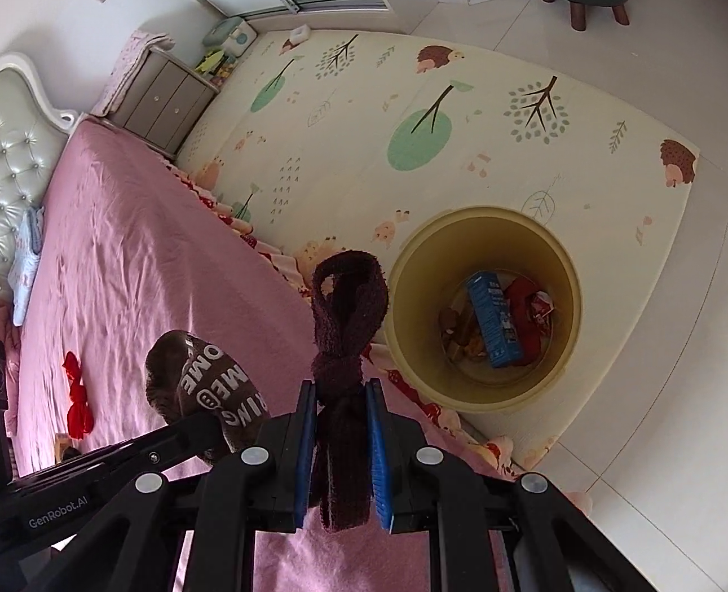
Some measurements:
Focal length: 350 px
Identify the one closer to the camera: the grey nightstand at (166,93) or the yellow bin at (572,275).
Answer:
yellow bin
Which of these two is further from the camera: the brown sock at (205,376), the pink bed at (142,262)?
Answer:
pink bed
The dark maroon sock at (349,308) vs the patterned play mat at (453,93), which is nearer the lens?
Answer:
dark maroon sock
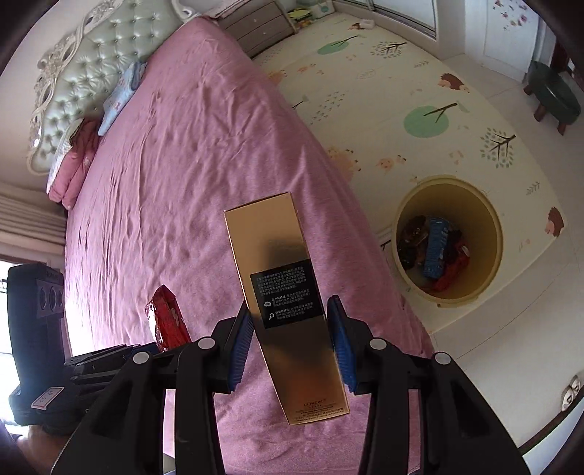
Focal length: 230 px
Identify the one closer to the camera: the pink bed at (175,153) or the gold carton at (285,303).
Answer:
gold carton
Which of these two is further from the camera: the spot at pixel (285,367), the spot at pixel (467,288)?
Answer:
spot at pixel (467,288)
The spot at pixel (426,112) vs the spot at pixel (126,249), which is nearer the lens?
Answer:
spot at pixel (126,249)
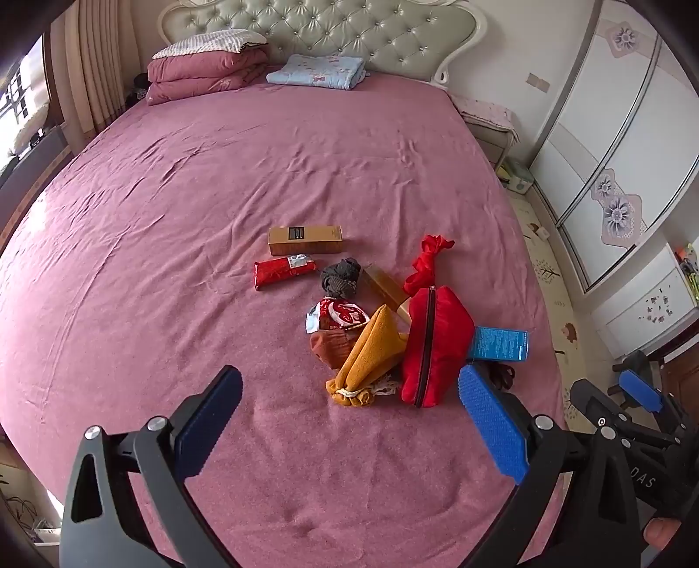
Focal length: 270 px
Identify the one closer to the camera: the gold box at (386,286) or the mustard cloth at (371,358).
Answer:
mustard cloth
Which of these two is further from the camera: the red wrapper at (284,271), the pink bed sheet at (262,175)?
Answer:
pink bed sheet
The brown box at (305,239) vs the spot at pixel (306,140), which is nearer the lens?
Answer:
brown box at (305,239)
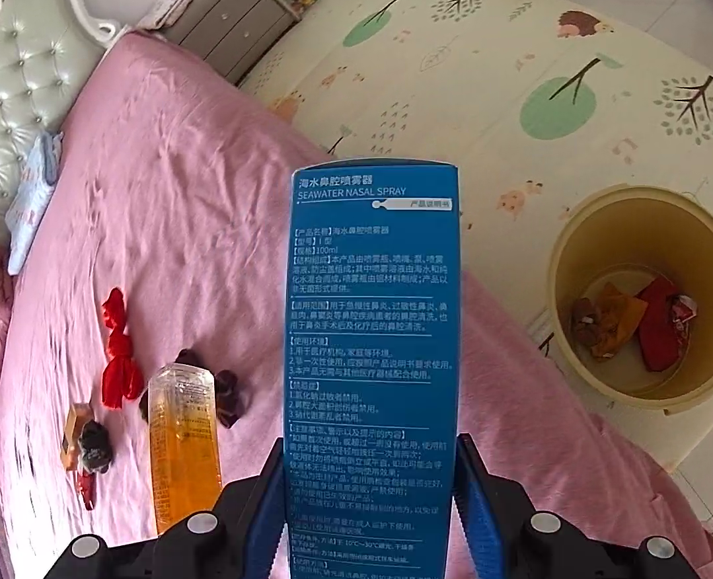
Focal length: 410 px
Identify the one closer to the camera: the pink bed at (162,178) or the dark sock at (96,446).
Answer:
dark sock
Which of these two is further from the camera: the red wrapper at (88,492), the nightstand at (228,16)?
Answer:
nightstand
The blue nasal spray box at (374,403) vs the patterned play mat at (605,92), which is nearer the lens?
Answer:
blue nasal spray box
